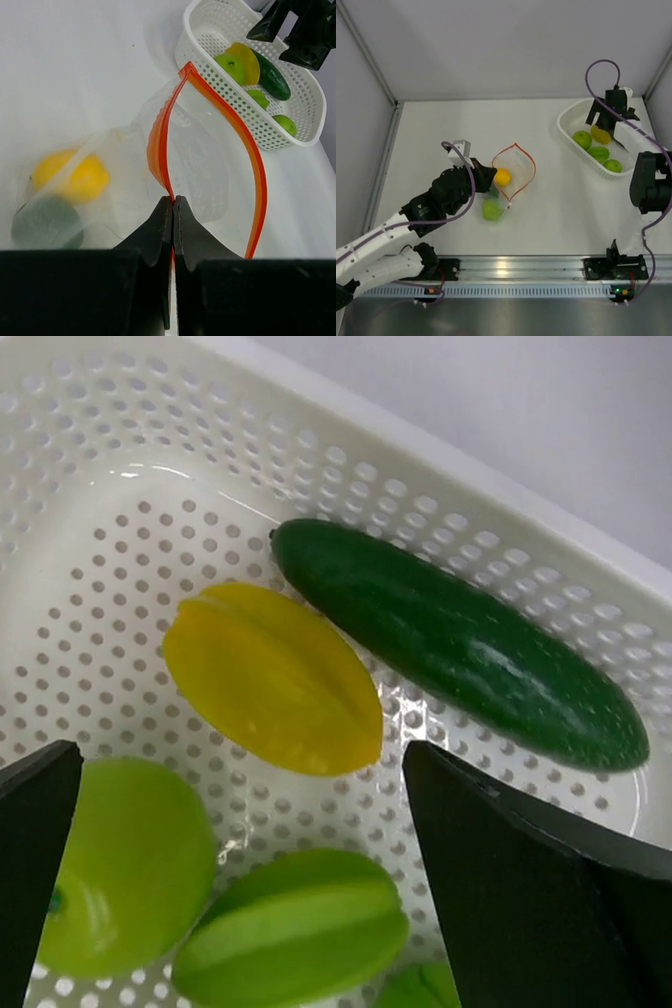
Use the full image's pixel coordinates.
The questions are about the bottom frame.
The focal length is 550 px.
the cucumber at (465, 644) / the yellow fruit at (269, 680) larger: cucumber
grip width for the cucumber at (465, 644) (inches): 1.7
the cucumber at (465, 644) depth (from camera) (inches): 7.9
the yellow fruit at (269, 680) distance from viewpoint (inches): 7.8
the yellow fruit at (269, 680) width across (inches): 2.3
the light-green round fruit at (122, 868) z-depth (inches): 7.1
